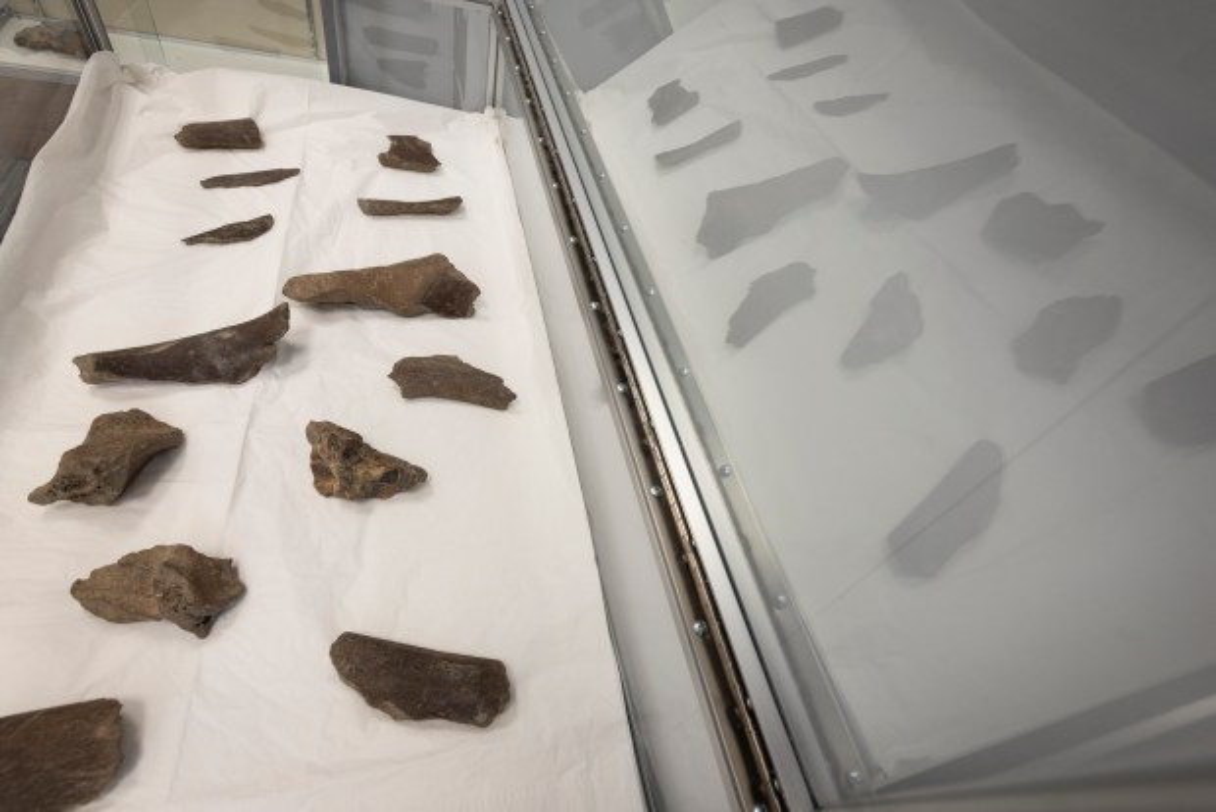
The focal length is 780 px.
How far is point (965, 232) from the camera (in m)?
0.444
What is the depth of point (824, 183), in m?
0.547
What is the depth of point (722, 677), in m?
0.524
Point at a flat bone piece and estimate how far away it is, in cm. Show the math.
Location: (195, 355)
Endpoints: (81, 375), (285, 332)
Apparent span = √((285 - 81)² + (375 - 332)²) = 208 px
Real span ≈ 20.0 cm
Depth = focal length · real span / apparent span = 780 · 20.0 / 208 = 75.0 cm
